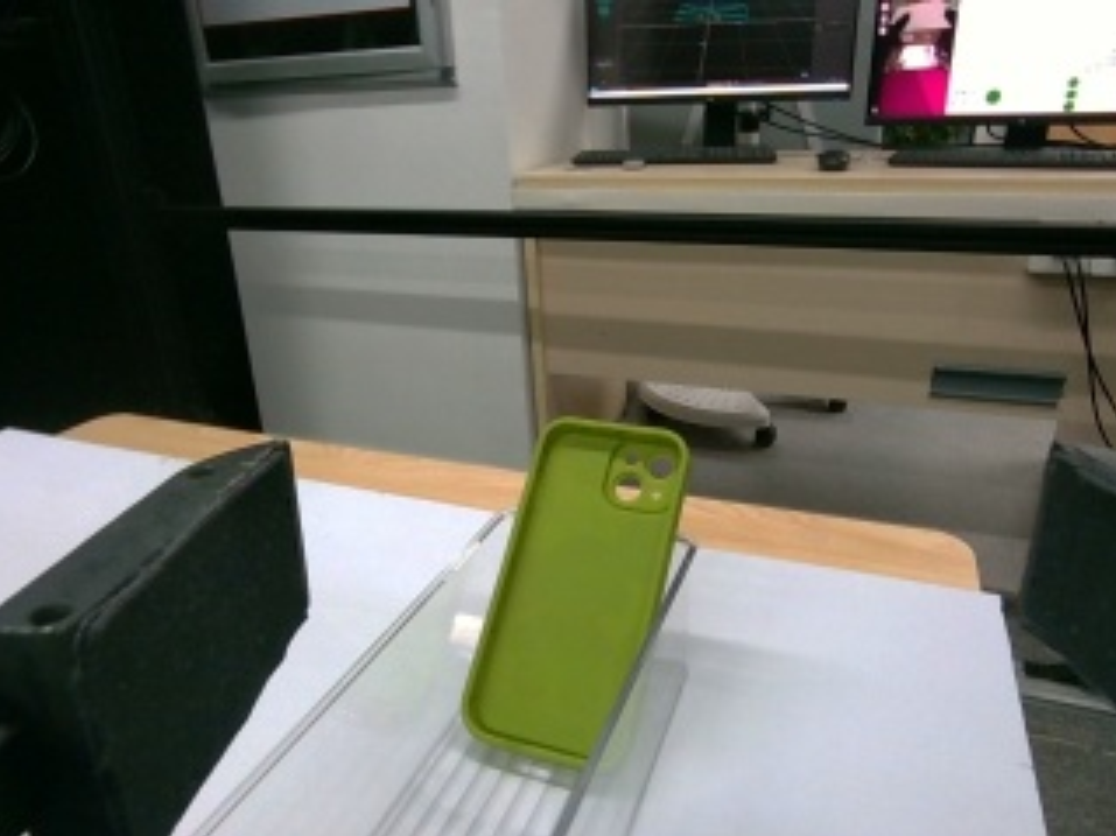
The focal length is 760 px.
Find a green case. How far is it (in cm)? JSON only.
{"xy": [582, 582], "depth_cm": 34.7}
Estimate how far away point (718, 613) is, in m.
0.41
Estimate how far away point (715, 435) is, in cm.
211.7
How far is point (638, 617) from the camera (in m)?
0.33
